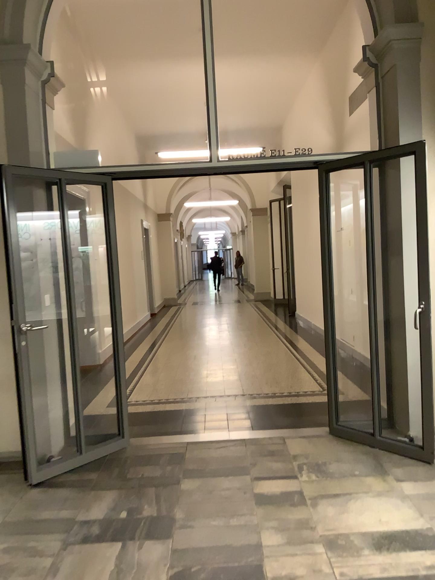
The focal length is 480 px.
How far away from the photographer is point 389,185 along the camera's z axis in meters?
3.50

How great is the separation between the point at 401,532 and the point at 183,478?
53.6 inches

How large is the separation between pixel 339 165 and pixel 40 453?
3.03 meters

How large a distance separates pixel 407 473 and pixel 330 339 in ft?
3.63

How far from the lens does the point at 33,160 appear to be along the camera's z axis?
11.9 feet

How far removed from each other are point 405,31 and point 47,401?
12.4 feet

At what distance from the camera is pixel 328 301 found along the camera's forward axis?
381 cm

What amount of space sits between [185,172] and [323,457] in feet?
7.71

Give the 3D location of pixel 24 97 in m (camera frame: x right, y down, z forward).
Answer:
(-1.42, -1.40, 3.56)

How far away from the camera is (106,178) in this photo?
3.72 m

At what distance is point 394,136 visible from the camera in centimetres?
361

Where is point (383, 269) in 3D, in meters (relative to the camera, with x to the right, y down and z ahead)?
(1.22, -0.14, 3.59)

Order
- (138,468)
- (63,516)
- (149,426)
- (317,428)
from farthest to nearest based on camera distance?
(149,426) > (317,428) > (138,468) > (63,516)

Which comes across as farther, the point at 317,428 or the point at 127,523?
the point at 317,428

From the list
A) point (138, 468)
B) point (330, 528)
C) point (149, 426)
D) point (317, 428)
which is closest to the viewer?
point (330, 528)

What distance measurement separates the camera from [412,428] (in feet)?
11.8

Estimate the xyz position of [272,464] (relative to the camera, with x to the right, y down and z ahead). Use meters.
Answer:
(0.37, 1.20, 3.31)

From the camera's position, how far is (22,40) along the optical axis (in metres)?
3.55

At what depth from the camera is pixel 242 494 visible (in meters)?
2.93

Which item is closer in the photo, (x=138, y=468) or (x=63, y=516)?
(x=63, y=516)

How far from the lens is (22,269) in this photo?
335 centimetres

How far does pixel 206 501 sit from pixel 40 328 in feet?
5.78
